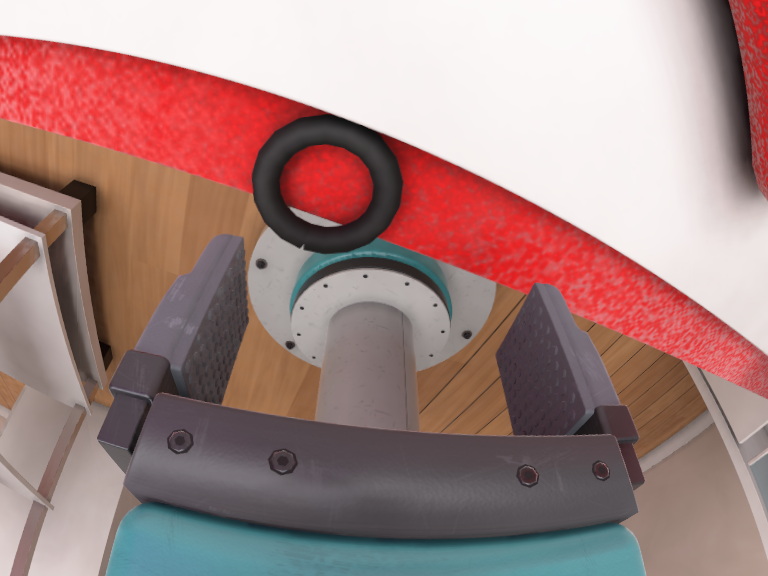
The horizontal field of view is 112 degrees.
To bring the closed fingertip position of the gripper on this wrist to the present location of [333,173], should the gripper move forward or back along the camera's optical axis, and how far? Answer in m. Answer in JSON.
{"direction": "forward", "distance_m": 0.022}

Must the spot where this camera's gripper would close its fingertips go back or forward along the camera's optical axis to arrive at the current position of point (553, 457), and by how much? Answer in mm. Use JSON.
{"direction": "back", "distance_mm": 65}

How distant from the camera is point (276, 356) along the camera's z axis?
3.372 ft

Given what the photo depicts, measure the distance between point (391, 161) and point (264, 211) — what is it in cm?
5.5

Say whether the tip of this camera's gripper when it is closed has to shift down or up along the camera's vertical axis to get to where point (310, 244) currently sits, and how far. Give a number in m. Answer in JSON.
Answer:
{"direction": "up", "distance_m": 0.023}

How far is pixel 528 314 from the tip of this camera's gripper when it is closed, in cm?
4.8

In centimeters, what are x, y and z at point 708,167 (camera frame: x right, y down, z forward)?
(14.6, -5.4, 12.7)

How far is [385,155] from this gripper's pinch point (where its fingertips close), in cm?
5.4

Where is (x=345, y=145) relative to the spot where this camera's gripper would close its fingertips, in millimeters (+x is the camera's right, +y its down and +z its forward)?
(-14, -57, 4)

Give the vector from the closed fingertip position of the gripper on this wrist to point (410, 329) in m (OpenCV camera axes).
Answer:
(0.049, 0.072, 0.589)

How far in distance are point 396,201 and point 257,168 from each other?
0.183 ft

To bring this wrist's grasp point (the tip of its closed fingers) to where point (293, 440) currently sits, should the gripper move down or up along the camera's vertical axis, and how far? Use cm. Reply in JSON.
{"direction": "down", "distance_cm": 2.0}

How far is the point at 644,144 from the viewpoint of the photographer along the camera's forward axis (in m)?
0.125

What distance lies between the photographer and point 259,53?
10.8 cm

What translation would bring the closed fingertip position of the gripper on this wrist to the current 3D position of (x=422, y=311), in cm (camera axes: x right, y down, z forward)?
(7.1, 3.9, 59.4)

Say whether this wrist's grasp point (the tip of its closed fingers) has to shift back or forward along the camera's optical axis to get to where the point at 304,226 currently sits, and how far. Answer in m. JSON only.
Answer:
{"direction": "forward", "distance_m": 0.029}

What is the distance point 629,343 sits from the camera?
3.318 feet

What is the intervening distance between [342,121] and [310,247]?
0.182 feet

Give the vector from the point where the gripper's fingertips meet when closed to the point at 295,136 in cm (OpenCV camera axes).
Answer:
(-3.2, -6.0, 0.0)

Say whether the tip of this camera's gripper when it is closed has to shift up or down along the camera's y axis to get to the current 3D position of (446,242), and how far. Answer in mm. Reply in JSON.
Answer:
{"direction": "up", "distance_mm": 26}
